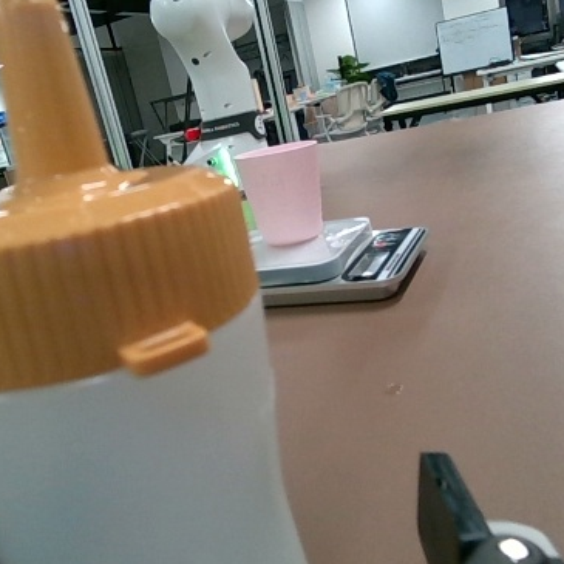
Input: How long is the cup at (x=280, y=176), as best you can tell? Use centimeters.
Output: roughly 8.6 centimeters
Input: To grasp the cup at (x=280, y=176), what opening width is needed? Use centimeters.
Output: roughly 6.1 centimeters
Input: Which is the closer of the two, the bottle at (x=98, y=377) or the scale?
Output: the bottle
